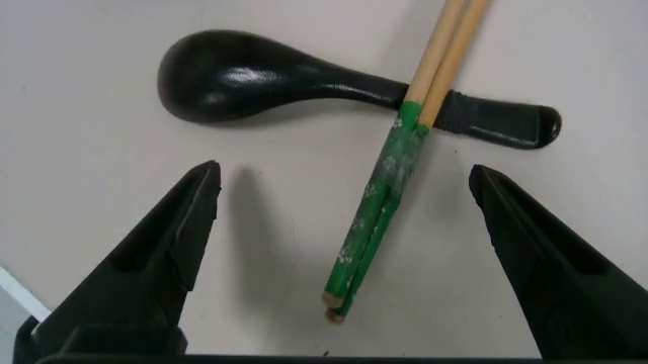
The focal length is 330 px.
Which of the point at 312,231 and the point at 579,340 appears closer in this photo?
the point at 579,340

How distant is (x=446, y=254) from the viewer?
160 millimetres

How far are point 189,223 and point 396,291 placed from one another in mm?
105

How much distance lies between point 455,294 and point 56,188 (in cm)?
20.0

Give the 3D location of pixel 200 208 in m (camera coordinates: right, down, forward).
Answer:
(-0.039, 0.009, 0.104)

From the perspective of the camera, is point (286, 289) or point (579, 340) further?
point (286, 289)

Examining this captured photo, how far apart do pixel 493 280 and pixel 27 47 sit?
0.264 metres

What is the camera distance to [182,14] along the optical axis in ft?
0.564

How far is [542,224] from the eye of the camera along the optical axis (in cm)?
9.0

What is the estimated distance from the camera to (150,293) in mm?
71

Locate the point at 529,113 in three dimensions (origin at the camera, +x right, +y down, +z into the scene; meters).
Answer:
(0.087, -0.028, 0.137)

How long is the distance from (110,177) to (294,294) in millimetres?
106

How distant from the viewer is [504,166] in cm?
15.5

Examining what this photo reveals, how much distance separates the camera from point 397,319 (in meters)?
0.155

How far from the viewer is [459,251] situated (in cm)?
16.1

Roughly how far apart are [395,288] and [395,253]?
0.017 m

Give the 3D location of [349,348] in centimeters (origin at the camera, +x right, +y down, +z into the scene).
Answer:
(1.3, 7.8, 15.2)

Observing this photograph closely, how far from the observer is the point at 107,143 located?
162 millimetres

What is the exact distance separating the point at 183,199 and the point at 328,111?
0.090 metres

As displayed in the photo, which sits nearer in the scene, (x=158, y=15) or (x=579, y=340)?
(x=579, y=340)

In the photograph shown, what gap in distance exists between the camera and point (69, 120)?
163 millimetres
